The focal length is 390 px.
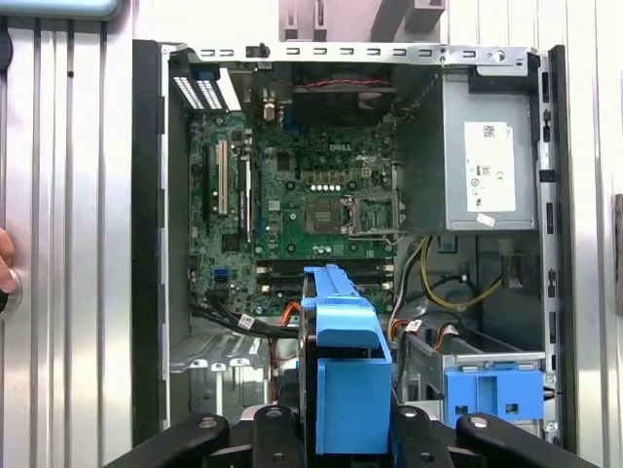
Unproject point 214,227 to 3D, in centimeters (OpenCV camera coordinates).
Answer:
(-11.3, -1.3, 46.1)

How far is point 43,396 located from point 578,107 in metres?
0.774

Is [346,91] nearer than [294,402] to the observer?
No

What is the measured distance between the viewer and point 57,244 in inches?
18.57

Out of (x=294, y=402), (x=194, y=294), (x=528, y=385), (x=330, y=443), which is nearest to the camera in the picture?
(x=330, y=443)

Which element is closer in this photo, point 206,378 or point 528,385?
point 528,385

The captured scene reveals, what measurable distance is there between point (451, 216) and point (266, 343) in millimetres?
225

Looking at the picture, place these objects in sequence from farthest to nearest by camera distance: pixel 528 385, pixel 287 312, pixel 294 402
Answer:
pixel 287 312, pixel 528 385, pixel 294 402

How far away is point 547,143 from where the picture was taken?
1.069 feet

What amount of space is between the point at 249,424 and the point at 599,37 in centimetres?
65.3

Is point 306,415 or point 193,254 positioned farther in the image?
point 193,254

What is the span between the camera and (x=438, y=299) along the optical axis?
0.433 metres

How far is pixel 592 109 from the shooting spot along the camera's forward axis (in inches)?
20.01

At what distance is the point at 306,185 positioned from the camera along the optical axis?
1.535 feet

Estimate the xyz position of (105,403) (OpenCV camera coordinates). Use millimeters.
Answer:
(-250, 202, 469)

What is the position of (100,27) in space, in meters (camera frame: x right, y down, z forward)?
(-0.263, -0.266, 0.482)

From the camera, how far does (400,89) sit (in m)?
0.371

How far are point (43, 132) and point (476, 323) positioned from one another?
1.919 ft

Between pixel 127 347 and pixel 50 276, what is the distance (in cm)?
12.9

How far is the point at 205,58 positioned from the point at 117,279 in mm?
297

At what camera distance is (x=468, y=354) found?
0.326 metres

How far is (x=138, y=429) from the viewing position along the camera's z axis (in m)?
0.298

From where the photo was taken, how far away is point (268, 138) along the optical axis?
18.41 inches
